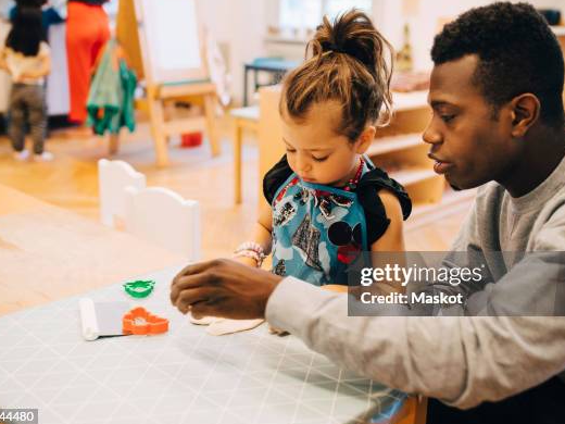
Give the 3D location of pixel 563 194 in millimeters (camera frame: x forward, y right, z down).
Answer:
(964, 421, -27)

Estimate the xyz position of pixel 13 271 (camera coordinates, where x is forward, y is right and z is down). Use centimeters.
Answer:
(138, -57, 13)

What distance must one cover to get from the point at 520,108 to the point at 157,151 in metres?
4.20

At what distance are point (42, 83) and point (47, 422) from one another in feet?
15.3

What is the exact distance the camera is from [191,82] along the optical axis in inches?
196

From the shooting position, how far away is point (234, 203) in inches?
163

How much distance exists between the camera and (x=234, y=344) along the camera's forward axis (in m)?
1.04

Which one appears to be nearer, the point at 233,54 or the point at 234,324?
the point at 234,324

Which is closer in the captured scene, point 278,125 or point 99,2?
point 278,125

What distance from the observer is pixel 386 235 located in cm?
122

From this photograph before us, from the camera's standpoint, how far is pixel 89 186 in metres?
4.40

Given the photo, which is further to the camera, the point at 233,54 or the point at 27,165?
the point at 233,54

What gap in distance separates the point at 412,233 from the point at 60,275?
8.99 feet

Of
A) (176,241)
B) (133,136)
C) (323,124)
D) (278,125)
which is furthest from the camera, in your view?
(133,136)

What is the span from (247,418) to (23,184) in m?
3.99

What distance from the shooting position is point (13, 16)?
191 inches

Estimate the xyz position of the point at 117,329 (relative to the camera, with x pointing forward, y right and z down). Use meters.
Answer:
(1.07, -0.27, 0.19)

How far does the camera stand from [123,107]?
15.9 feet

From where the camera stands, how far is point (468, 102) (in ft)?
3.28

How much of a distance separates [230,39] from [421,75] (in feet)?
13.7

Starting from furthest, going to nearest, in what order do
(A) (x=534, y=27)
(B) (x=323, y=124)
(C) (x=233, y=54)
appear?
(C) (x=233, y=54), (B) (x=323, y=124), (A) (x=534, y=27)

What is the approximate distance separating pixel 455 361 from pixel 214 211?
3224 mm

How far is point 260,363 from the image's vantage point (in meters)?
0.98
